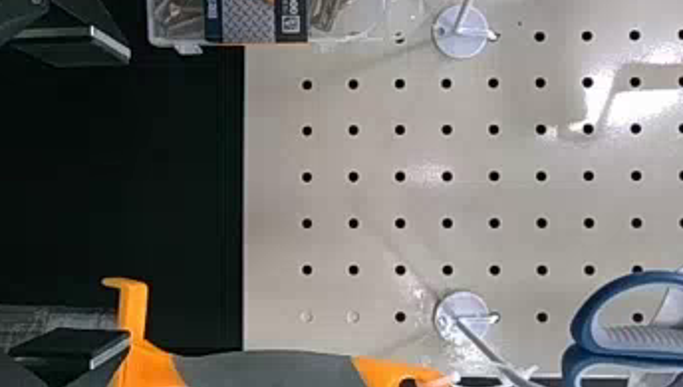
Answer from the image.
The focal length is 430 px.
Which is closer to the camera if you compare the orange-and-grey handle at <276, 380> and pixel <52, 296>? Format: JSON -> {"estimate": "orange-and-grey handle at <276, 380>"}
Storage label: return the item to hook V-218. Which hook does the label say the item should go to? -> V-218
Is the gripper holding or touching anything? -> The gripper does not appear to be holding anything between its dark jaws.
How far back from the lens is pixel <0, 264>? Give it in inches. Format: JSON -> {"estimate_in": 10.9}
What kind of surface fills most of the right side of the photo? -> A pale pegboard with holes
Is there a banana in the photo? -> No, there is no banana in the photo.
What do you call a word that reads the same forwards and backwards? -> A palindrome
